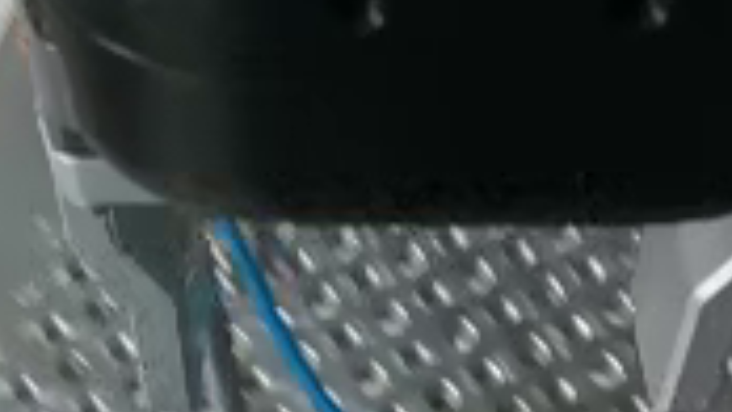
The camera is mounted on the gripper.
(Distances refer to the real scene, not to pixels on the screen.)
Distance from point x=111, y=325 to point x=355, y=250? 7.5 cm
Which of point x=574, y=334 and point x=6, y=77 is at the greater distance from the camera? point x=6, y=77
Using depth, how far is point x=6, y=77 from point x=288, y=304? 13.0 cm
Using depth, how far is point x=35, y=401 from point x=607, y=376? 15.9 cm
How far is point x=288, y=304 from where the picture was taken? 36.8 cm
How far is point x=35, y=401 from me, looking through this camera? 34.9 cm
